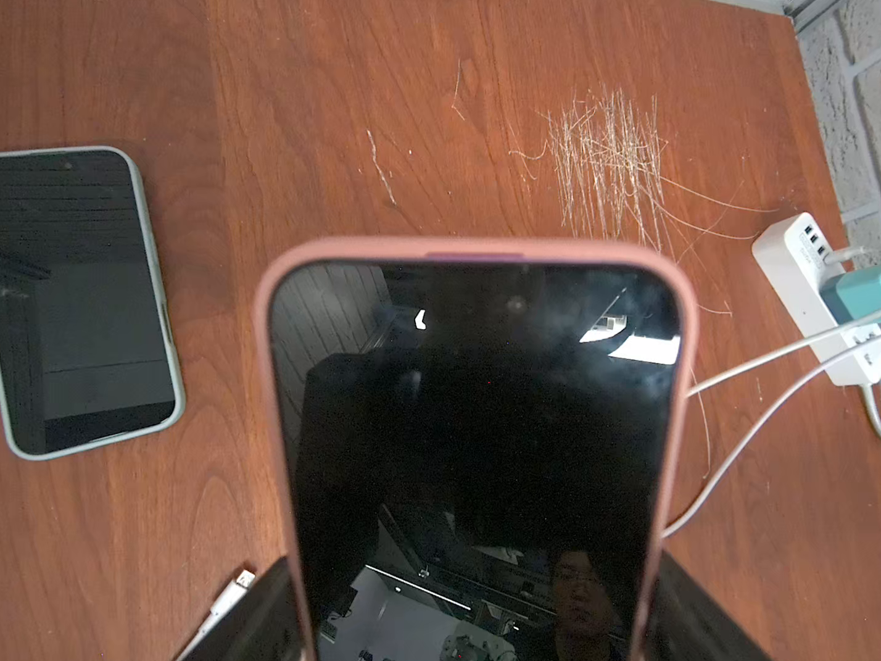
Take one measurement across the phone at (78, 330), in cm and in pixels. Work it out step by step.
Physical size ≈ 15.3 cm
Opposite edges: (45, 149), (100, 445)
Apparent size = √((100 - 45)² + (445 - 149)²) = 301 px
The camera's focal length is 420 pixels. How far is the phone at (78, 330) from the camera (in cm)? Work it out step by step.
Depth = focal length × physical size / apparent size = 420 × 15.3 / 301 = 21.3 cm
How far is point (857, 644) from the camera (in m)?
0.37
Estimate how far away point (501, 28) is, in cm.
34.6
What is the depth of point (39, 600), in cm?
20.3
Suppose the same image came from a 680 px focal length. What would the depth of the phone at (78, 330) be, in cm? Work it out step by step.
Depth = focal length × physical size / apparent size = 680 × 15.3 / 301 = 34.6 cm
